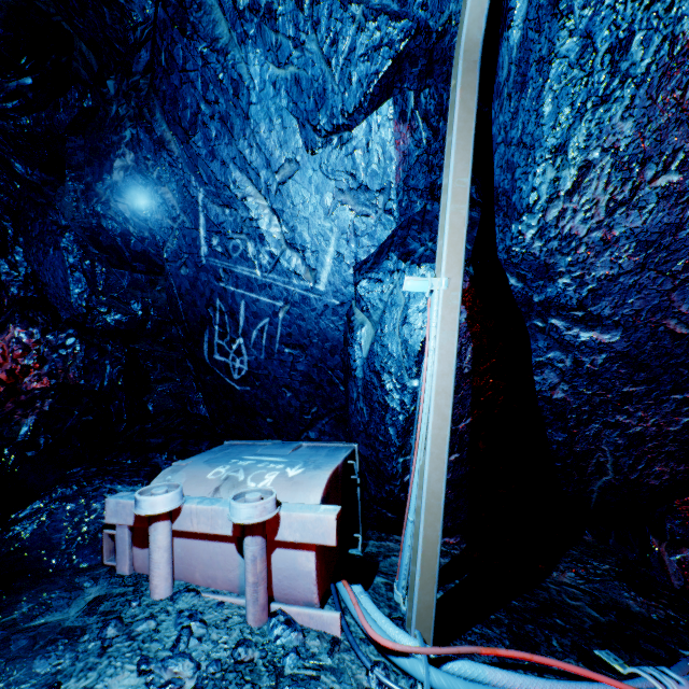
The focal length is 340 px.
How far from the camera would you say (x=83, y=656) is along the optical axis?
163 cm

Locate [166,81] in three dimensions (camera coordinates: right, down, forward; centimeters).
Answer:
(-137, -203, 265)

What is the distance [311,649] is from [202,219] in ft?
10.6

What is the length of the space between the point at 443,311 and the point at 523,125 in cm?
96

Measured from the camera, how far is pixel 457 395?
8.61ft

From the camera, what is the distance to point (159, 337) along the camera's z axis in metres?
4.84

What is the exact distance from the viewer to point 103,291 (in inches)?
197

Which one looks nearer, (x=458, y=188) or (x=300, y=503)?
(x=458, y=188)

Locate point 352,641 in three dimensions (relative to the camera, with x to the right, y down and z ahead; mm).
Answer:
(41, 1505, 1748)

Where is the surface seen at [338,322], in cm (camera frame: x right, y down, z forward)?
(-5, -20, 317)

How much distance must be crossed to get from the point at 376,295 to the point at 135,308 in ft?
12.6

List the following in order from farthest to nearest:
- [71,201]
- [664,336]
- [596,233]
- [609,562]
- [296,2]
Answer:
[71,201]
[609,562]
[296,2]
[664,336]
[596,233]

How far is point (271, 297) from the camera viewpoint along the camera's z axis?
10.7 ft

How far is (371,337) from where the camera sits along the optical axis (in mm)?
2818

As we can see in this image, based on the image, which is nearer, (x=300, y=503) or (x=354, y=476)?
(x=300, y=503)

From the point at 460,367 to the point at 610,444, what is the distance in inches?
45.6

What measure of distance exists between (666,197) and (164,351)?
17.2ft

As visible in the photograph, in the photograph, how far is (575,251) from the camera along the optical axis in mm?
1783

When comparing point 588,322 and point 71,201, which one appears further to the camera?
point 71,201

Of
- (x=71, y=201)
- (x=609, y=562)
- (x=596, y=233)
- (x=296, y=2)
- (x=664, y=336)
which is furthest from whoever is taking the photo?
(x=71, y=201)

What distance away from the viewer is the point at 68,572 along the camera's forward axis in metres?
2.32

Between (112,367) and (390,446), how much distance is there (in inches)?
168

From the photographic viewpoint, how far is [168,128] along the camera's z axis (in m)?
2.87
